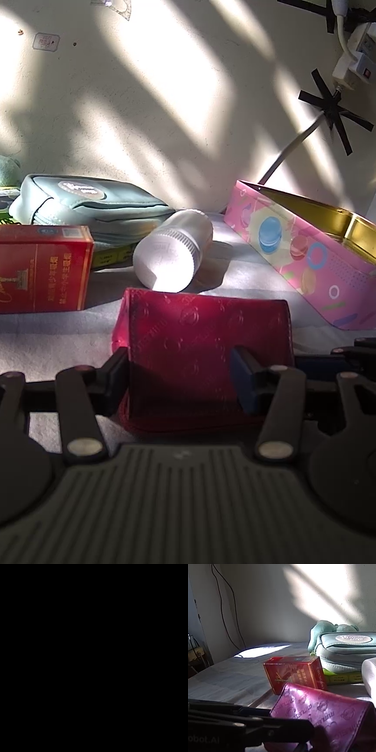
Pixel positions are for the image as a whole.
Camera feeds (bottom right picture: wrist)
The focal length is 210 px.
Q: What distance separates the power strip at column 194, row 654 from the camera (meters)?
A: The power strip at column 194, row 654 has a depth from the camera of 0.767 m.
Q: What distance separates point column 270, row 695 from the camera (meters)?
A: Point column 270, row 695 has a depth from the camera of 0.335 m.
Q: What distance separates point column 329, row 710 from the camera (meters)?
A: Point column 329, row 710 has a depth from the camera of 0.138 m.
